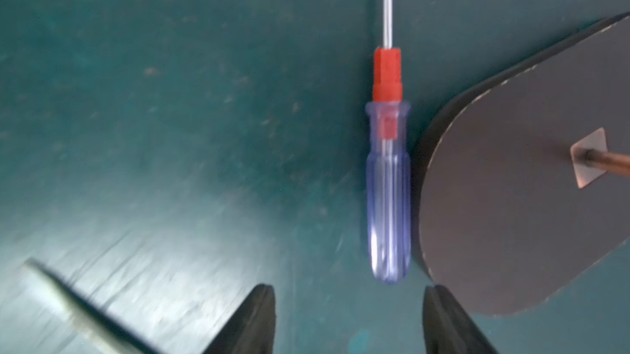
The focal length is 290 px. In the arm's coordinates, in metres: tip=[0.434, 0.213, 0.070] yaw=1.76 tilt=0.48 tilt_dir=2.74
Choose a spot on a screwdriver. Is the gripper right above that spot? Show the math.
Screwdriver: at (388, 161)
Going straight down, the gripper lands at: (314, 236)
Gap right in the image ≈ 0.031 m
Gap up in the image ≈ 0.039 m
Image right, in the arm's axes = (cos(yaw), sin(yaw)) = (cos(1.76), sin(1.76)) = (-0.188, 0.982)
Image up, in the arm's axes = (-sin(yaw), cos(yaw)) = (-0.982, -0.188)
Move = gap right × image right + gap up × image up = 0.031 × (-0.188, 0.982) + 0.039 × (-0.982, -0.188) = (-0.044, 0.023) m
Goal = tip + move = (0.434, 0.213) + (-0.044, 0.023) = (0.390, 0.236) m
Distance to move = √((-0.044)² + 0.023²) = 0.050 m
Lined up (within 0.02 m)? 0.050 ≥ 0.02, so no
